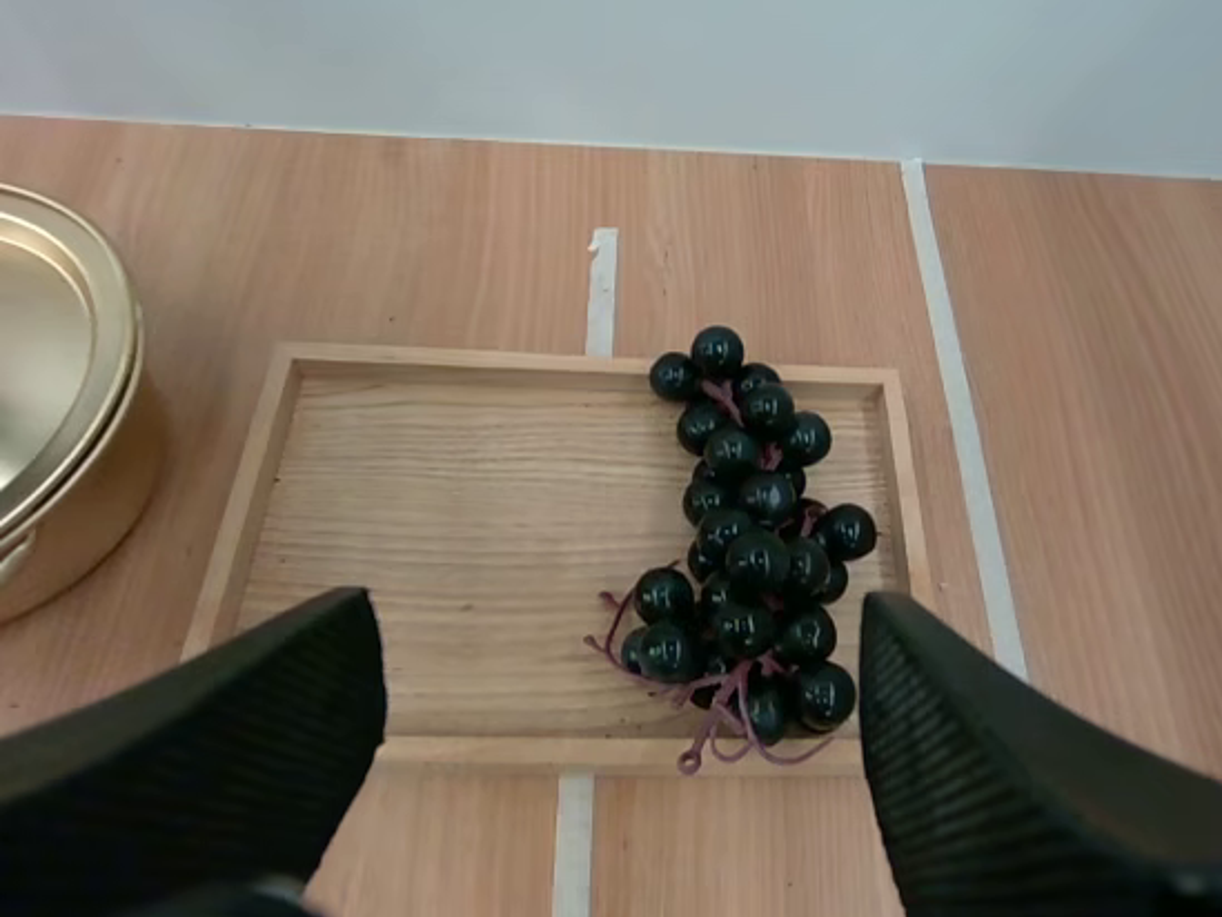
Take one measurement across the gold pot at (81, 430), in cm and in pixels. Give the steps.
Physical span ≈ 12.8 cm
Edge pixels: (81, 219), (81, 575)
Span in pixels = 575 - 219 = 356 px
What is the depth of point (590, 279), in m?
0.41
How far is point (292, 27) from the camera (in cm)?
39.7
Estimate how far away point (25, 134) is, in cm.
42.9
